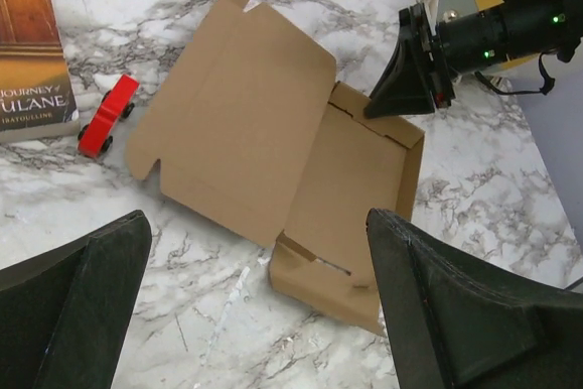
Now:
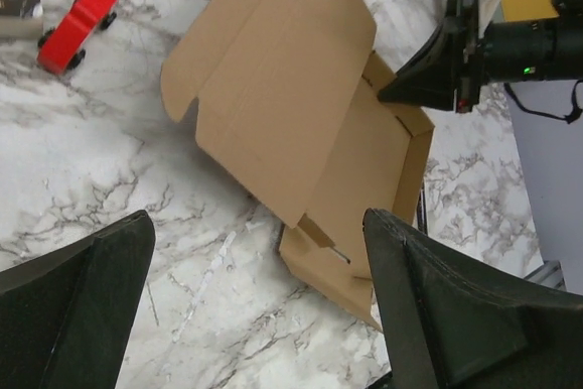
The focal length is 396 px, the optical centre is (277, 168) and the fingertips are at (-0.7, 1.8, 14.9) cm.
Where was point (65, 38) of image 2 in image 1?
[95, 131]
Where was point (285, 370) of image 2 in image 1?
[307, 388]
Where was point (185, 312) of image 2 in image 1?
[210, 339]
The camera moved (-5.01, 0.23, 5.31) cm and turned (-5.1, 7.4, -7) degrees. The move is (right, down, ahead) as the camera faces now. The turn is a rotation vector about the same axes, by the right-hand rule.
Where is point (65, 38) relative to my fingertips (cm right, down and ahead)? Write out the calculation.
In image 1: (95, 131)
Lens distortion: small
With the camera's turn undone = (95, 131) rotated by (5.1, -7.4, 7) degrees = (34, 64)
Parallax in x = 34 − 65 = -31 px
Pixels from centre = 34 − 277 = -243 px
Depth = (focal length × move right − pixels from centre × move ahead) / parallax = (396 × (-5.01) − (-243) × 5.31) / (-31) = (-1983.96 − (-1290.33)) / (-31) = -693.63 / (-31) = 22.4 cm
Right of the camera ≈ -12.2 cm
Down from the camera ≈ -7.4 cm
From the fingertips = (right, down, depth) − fingertips = (-12.2, -7.4, 22.4) − (-0.7, 1.8, 14.9) = (-11.5, -9.2, 7.5) cm
Between the fingers? no
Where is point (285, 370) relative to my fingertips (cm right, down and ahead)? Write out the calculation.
In image 1: (307, 388)
Lens distortion: small
With the camera's turn undone = (307, 388) rotated by (5.1, -7.4, 7) degrees = (232, 343)
Parallax in x = 232 − 285 = -53 px
Pixels from centre = 232 − 277 = -45 px
Depth = (focal length × move right − pixels from centre × move ahead) / parallax = (396 × (-5.01) − (-45) × 5.31) / (-53) = (-1983.96 − (-238.95)) / (-53) = -1745.01 / (-53) = 32.9 cm
Right of the camera = (x − centre x) × depth / focal length = (285 − 277) × 32.9 / 396 = 0.7 cm
Down from the camera = (y − centre y) × depth / focal length = (370 − 168) × 32.9 / 396 = 16.8 cm
From the fingertips = (right, down, depth) − fingertips = (0.7, 16.8, 32.9) − (-0.7, 1.8, 14.9) = (1.4, 15.0, 18.0) cm
Between the fingers? no
